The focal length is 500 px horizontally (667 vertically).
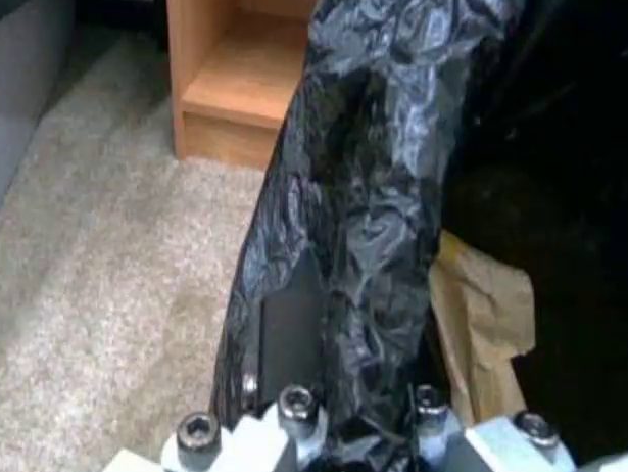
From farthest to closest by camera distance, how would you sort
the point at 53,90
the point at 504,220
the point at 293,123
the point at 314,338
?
1. the point at 53,90
2. the point at 504,220
3. the point at 293,123
4. the point at 314,338

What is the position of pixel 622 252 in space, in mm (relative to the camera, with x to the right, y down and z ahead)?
(131, 6, 220)

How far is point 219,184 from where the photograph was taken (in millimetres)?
666

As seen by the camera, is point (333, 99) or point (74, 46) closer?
point (333, 99)

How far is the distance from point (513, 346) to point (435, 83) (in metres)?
0.173

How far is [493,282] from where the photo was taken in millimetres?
245

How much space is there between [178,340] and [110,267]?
11.7 cm

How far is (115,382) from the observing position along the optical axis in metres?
0.443

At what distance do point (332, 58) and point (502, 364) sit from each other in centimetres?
17.2

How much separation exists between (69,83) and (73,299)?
40.8cm

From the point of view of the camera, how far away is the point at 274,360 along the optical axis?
4.54 inches

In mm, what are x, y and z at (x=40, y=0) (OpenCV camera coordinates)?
(-386, -249, 695)

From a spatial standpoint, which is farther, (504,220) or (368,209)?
(504,220)

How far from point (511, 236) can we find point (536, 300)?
0.102ft

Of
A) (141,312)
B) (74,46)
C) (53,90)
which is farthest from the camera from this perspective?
(74,46)

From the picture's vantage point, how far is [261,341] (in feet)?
0.394

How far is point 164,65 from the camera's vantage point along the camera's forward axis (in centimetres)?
88.2

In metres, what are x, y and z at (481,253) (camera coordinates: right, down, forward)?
(0.080, 0.007, 0.244)

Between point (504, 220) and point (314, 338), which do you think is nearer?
point (314, 338)

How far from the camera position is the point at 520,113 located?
192 mm

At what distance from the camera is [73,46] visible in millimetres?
881

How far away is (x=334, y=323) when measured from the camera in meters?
0.102

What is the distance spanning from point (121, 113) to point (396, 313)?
740 millimetres
